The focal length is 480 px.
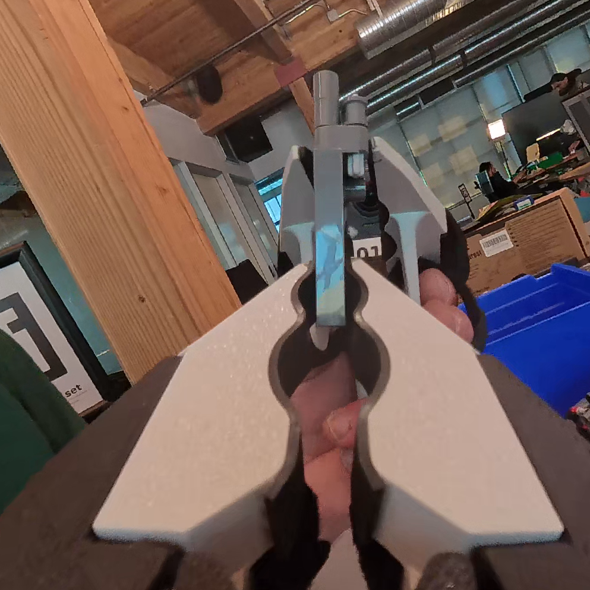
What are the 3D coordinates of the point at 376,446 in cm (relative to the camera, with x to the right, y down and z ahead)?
(1.3, 2.4, 7.4)

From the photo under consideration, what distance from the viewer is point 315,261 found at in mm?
125

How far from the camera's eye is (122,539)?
0.209ft

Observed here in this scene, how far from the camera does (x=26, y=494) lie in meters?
0.070

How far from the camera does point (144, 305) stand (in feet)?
2.551

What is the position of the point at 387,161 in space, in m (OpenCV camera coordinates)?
(0.031, -0.043, 0.156)

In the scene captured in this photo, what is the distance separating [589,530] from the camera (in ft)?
0.197

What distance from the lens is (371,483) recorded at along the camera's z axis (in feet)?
0.227

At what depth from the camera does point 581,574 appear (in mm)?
55

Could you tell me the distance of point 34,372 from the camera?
40.3cm

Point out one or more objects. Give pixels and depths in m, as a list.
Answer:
- long grey Lego beam (327,207): 0.128 m
- cardboard box (531,238): 0.942 m
- blue bin (562,324): 0.413 m
